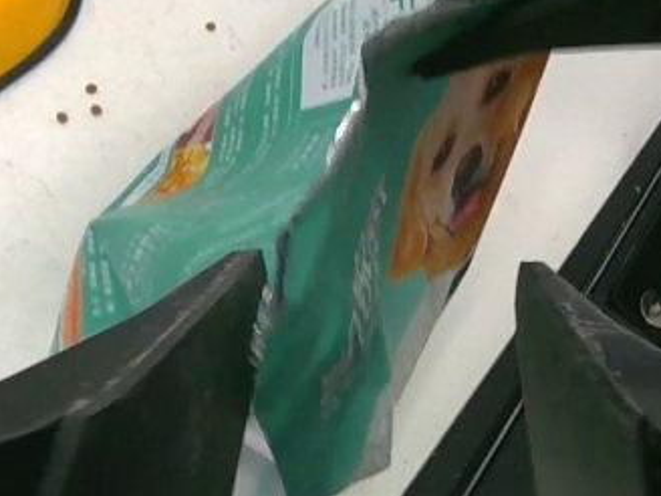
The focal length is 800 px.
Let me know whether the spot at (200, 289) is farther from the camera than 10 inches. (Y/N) N
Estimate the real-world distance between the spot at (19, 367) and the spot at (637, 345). Close to 42.5 centimetres.
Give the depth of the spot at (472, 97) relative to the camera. About 24.3 centimetres from the camera.
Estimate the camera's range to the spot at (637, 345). The depth is 9.8 centimetres.
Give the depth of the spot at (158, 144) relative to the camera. Close to 54.1 centimetres.
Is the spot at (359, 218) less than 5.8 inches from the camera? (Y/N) N
